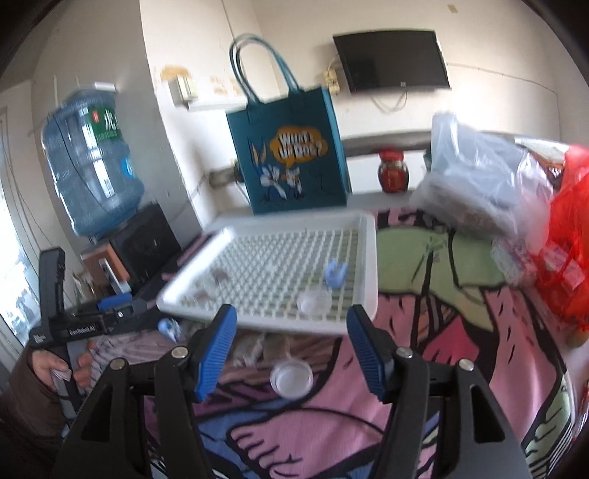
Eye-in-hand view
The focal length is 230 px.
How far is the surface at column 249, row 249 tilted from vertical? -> 88°
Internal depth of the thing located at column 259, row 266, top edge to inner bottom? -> 1.0 in
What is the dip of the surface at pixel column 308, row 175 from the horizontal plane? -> 82°
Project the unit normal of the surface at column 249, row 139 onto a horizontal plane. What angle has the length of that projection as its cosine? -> 0°
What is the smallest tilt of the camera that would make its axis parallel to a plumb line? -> 62°
